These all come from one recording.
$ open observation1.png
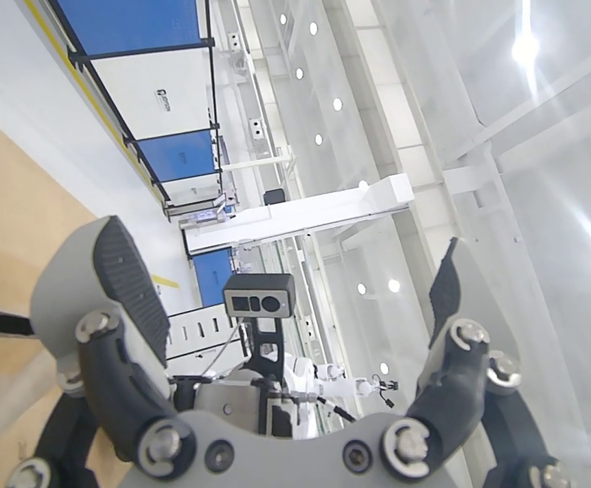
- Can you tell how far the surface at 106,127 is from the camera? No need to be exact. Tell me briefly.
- I'd say 3.1 m.
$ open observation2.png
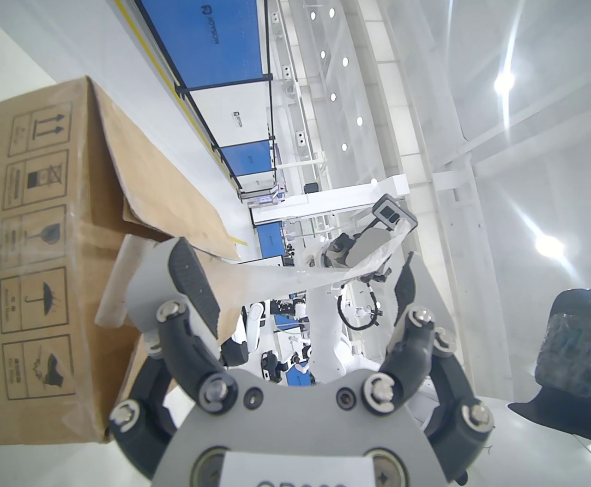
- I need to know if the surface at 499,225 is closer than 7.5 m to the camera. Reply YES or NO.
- YES.
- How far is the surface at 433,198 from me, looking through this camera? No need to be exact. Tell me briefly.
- 5.2 m.
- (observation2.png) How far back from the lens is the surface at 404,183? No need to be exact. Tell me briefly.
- About 5.2 m from the camera.
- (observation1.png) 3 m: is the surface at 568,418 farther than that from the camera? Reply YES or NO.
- YES.
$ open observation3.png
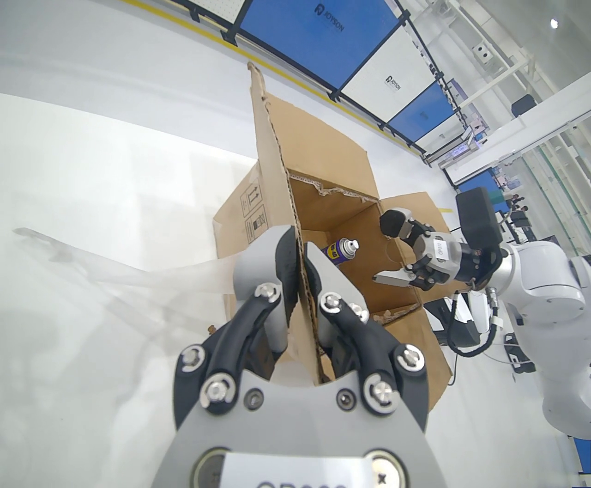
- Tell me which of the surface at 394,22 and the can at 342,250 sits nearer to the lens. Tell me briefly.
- The can at 342,250.
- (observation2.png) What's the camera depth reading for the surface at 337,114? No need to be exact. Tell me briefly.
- Roughly 6.9 m from the viewpoint.
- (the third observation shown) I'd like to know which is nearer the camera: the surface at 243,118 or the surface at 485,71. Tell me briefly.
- Looks like the surface at 243,118.
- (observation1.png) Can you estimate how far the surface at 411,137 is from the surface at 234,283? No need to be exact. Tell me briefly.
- I'd say 5.7 m.
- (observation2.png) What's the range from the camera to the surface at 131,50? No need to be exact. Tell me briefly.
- 1.6 m or so.
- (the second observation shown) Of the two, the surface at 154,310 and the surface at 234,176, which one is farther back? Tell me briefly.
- That's the surface at 234,176.
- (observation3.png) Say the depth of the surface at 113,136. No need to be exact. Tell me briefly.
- 0.3 m from the camera.
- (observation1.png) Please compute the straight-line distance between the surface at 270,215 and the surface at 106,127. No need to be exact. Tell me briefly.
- Estimated: 3.4 m.
